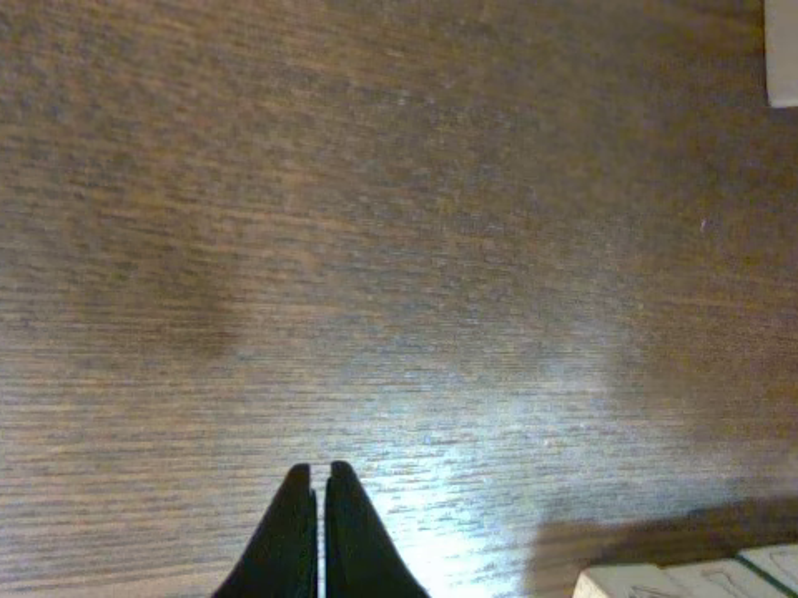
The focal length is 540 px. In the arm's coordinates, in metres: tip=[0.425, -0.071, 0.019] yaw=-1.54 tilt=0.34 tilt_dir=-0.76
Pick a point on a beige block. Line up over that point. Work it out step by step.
Beige block: pixel (795, 55)
Going straight down, the gripper lands at: (290, 422)
Offset right in the image: about 0.119 m
Offset up in the image: about 0.084 m
Image right, in the arm's axes = (cos(yaw), sin(yaw)) = (cos(-1.54), sin(-1.54)) = (0.031, -1.000)
Image up, in the arm's axes = (-sin(yaw), cos(yaw)) = (1.000, 0.031)
Move = offset right * image right + offset up * image up = 0.119 * (0.031, -1.000) + 0.084 * (1.000, 0.031) = (0.088, -0.116) m
Target = tip + move = (0.425, -0.071) + (0.088, -0.116) = (0.513, -0.187) m
Distance to move = sqrt(0.088^2 + (-0.116)^2) = 0.146 m
Lined up already (within 0.02 m)? 0.146 >= 0.02, so no
